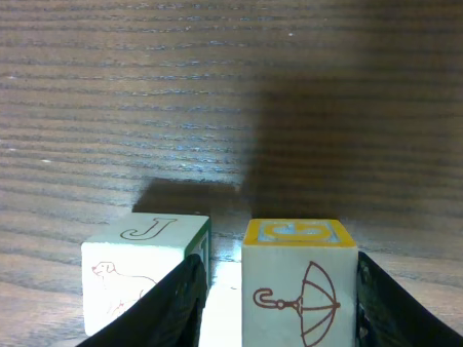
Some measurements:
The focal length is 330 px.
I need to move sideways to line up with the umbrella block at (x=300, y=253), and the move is 8 mm right.
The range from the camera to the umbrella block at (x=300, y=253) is 83 mm.
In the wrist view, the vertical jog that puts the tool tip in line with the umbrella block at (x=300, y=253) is 16 mm up.
